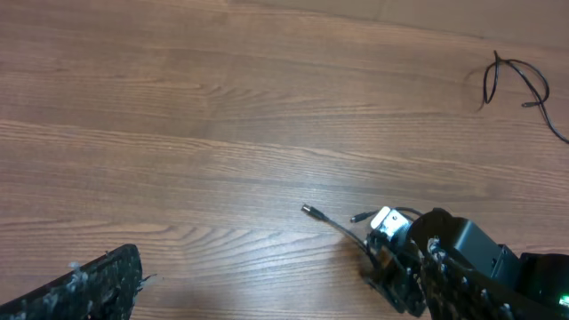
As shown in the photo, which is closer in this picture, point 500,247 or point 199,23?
point 500,247

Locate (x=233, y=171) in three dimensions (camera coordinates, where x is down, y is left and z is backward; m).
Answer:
(0.019, 0.095, -0.523)

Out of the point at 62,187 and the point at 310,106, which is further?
the point at 310,106

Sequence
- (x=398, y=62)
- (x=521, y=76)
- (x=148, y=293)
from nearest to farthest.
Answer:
1. (x=148, y=293)
2. (x=398, y=62)
3. (x=521, y=76)

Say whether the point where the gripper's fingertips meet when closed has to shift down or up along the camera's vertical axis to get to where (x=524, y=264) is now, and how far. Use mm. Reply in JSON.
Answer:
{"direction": "down", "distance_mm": 71}

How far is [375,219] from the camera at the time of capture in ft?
1.29

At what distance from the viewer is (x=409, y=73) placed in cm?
67.8

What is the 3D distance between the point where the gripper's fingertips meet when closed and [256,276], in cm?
40.0

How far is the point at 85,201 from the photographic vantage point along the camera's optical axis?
46.7cm

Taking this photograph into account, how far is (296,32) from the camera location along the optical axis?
674mm

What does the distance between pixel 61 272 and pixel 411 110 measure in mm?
702

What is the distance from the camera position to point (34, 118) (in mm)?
506

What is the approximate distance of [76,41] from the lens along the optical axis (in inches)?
22.80

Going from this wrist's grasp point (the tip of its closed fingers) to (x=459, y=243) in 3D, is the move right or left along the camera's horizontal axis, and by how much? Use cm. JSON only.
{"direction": "right", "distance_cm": 16.3}

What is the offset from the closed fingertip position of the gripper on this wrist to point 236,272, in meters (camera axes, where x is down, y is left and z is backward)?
(0.145, 0.078, -0.365)

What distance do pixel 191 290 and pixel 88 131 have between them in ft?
1.10

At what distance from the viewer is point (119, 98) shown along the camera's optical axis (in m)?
0.55

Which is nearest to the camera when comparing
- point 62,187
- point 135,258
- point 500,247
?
point 135,258

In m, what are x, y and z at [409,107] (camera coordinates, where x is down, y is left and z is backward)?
(-0.119, -0.275, -0.639)

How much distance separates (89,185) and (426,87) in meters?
0.71

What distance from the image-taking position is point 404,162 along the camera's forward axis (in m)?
0.58

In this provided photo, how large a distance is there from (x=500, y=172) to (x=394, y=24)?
433 mm

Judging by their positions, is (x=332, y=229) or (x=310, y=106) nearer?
(x=332, y=229)

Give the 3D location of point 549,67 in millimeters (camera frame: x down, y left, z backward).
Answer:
(-249, -702, -761)

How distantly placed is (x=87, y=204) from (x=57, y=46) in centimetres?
34.2

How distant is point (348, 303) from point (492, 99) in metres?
0.59

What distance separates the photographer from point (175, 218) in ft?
1.57
